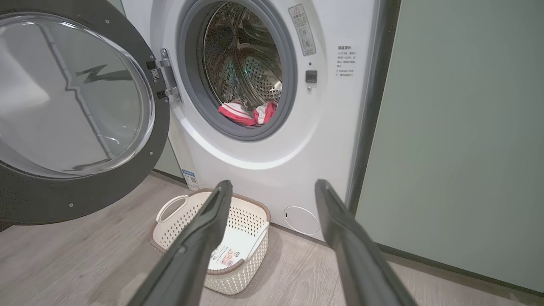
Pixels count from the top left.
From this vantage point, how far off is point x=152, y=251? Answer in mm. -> Roughly 693 millimeters.
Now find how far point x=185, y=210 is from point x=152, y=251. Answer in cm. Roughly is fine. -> It comes to 19 centimeters.
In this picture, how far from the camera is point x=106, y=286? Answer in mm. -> About 598 millimeters from the camera.
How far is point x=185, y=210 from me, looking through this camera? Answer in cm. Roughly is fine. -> Its depth is about 68 centimeters.
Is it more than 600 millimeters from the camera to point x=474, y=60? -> No.
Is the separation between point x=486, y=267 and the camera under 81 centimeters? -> Yes.
